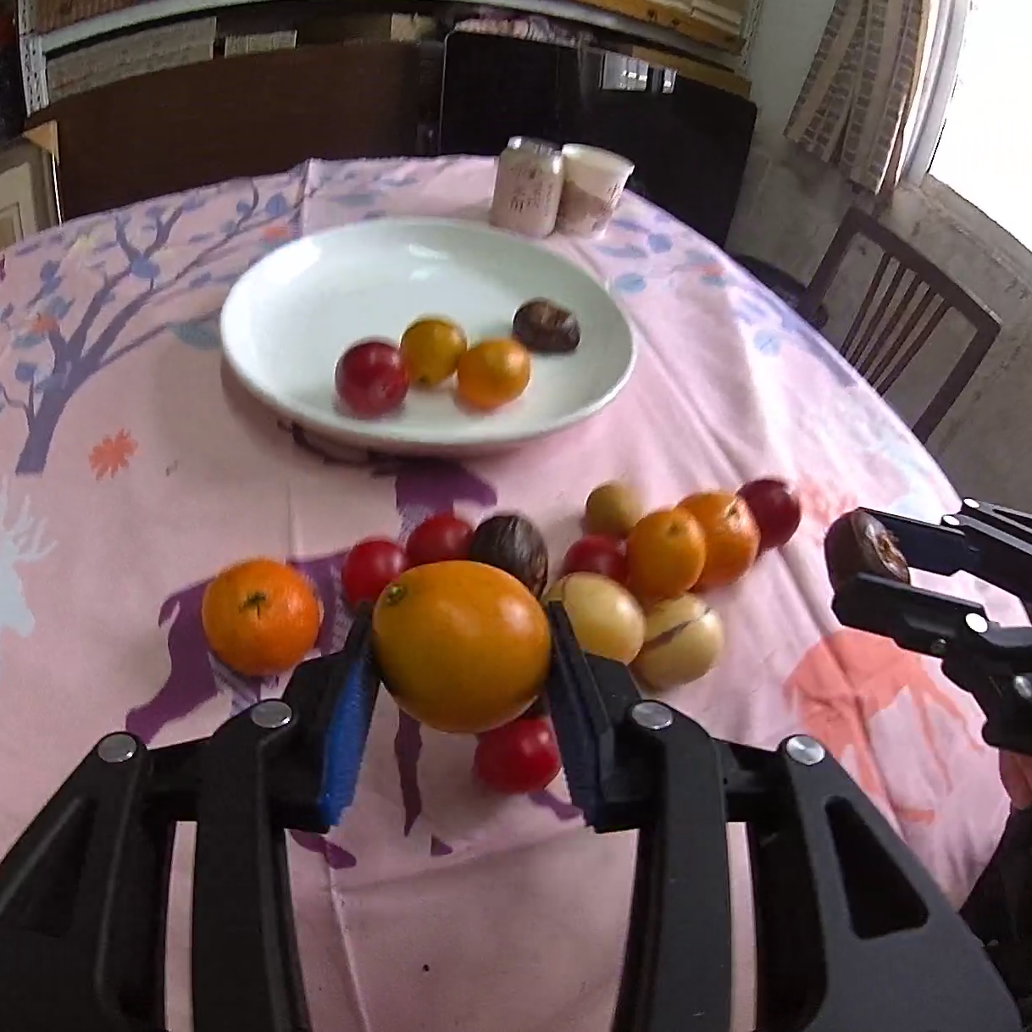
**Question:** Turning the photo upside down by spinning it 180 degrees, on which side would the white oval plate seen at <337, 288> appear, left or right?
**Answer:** Right

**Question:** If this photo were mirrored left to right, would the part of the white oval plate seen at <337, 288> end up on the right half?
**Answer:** Yes

